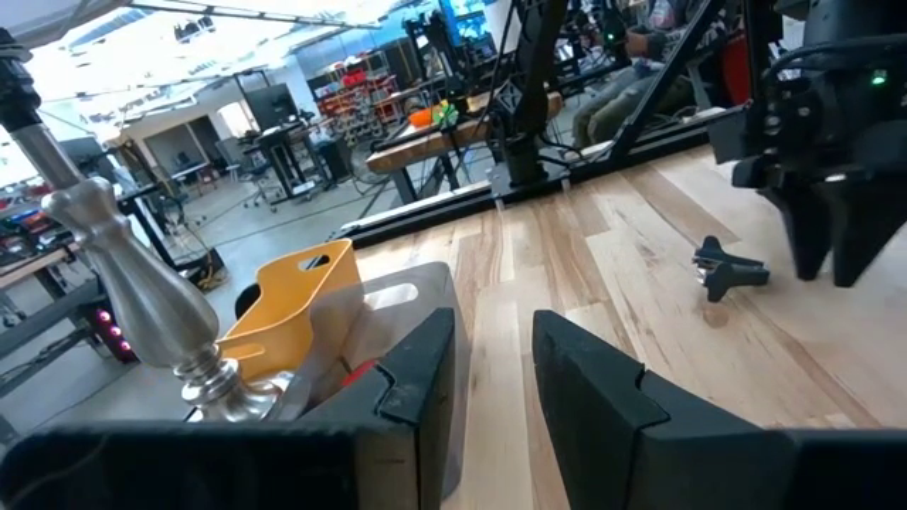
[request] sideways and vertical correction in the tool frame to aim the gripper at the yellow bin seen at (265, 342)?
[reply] Left by 7.6 inches; down by 6.5 inches.
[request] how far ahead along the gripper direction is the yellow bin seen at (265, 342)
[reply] Approx. 11.2 inches.
